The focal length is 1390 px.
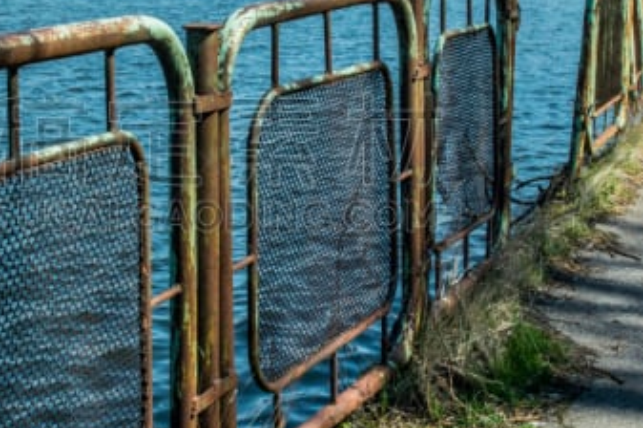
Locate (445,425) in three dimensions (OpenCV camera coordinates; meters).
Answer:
(0.42, 0.72, 4.85)

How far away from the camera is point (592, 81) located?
866 centimetres

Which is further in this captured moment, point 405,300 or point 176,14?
point 176,14

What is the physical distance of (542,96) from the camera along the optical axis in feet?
68.2

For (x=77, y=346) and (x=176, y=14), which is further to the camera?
(x=176, y=14)

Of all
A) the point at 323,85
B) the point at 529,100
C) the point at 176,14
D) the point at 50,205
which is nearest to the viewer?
the point at 50,205

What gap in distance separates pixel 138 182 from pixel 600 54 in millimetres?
6254

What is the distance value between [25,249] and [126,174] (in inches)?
17.2

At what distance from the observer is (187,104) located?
3611mm

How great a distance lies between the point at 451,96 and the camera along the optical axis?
18.7 feet

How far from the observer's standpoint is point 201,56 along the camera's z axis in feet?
12.1

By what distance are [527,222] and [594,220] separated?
357 millimetres

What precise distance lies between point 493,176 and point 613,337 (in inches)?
42.5

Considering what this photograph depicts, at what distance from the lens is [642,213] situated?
797 cm

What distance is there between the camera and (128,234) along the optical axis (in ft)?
11.4

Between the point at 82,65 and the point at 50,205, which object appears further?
the point at 82,65

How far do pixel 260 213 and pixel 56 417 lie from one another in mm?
1139

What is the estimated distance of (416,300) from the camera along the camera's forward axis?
5.40 m

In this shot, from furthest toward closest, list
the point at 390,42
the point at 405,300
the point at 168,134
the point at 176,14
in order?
the point at 176,14, the point at 390,42, the point at 405,300, the point at 168,134

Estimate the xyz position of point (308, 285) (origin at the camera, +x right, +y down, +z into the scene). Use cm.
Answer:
(-5, 24, 465)

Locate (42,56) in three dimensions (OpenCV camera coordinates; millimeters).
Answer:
(-613, -346, 3012)

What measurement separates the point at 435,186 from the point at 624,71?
190 inches

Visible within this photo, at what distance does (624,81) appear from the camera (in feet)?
32.9
